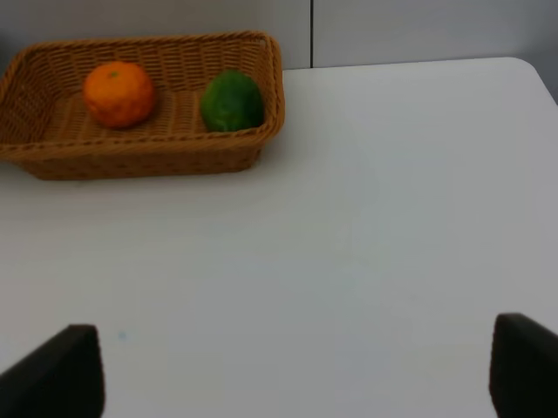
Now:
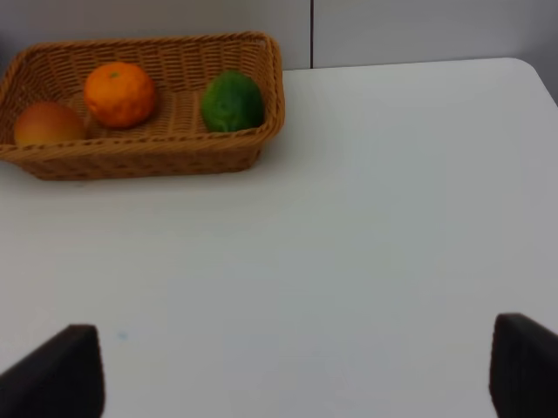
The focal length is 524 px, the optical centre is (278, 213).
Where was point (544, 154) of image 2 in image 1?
[545, 154]
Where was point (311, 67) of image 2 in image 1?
[311, 66]
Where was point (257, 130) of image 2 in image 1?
[257, 130]
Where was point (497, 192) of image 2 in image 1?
[498, 191]
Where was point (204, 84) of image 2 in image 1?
[204, 84]
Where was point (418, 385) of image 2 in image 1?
[419, 385]
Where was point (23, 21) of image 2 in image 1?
[23, 20]
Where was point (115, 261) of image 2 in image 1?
[115, 261]
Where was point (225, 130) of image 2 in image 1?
[225, 129]
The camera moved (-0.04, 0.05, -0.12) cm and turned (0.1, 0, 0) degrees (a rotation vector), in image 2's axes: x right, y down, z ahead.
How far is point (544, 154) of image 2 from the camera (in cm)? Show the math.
In image 1: (545, 154)
Lens distortion: small
Corrected for the turn = (545, 154) rotated by (-0.1, 0, 0) degrees = (545, 155)
Parallax in x = 545 - 544 = 1 px, too small to triangulate
Depth by eye ≈ 53.8 cm
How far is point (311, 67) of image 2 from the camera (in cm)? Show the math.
In image 1: (311, 66)
Lens distortion: small
Corrected for the turn = (311, 66) rotated by (-0.1, 0, 0) degrees = (311, 67)
Parallax in x = 311 - 311 = 0 px, too small to triangulate
Depth by eye ≈ 67.1 cm
